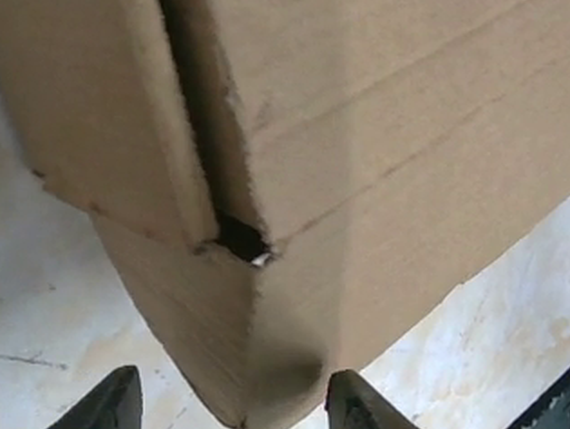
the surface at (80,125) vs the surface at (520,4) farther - the surface at (520,4)
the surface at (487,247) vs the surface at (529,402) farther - the surface at (529,402)
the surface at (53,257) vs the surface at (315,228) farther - the surface at (53,257)
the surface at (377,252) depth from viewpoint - 14.5 cm
